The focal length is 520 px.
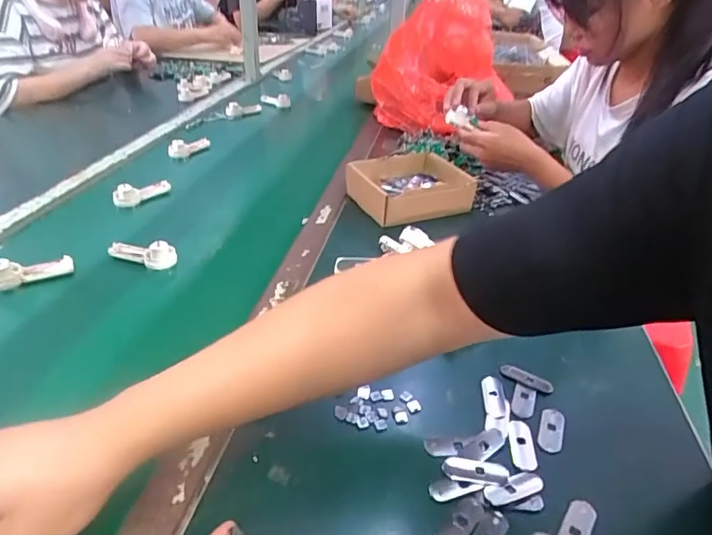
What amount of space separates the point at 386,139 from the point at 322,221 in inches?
15.35

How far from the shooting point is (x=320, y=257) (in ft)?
2.25

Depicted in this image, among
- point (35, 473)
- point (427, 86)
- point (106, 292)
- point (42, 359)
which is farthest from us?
point (427, 86)

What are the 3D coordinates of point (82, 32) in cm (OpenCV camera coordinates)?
(-67.7, -58.1, 125.8)

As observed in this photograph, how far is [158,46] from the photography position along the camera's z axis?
1.61 meters

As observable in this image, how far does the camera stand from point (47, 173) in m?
1.35

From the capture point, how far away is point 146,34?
1.53 m

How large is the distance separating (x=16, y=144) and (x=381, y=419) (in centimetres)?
123.0

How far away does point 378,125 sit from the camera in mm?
1188

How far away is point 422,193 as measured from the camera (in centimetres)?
75.7

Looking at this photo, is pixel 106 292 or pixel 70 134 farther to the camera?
pixel 70 134

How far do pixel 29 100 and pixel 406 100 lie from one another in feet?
2.93

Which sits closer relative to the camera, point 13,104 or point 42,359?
point 42,359

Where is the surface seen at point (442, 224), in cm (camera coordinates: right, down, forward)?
(13.8, -6.8, 81.8)

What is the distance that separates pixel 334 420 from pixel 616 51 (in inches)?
27.01

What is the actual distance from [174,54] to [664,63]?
141.8cm

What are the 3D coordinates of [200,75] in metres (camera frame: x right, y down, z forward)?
(-0.416, -0.515, 1.365)

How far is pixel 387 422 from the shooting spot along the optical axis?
461 millimetres

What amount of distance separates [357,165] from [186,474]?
545 millimetres

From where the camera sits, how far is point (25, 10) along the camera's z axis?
1.14 meters

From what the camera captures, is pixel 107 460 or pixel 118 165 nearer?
pixel 107 460

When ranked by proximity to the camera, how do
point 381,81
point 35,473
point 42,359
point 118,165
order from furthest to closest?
point 381,81, point 118,165, point 42,359, point 35,473

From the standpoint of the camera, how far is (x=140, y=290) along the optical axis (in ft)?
2.07
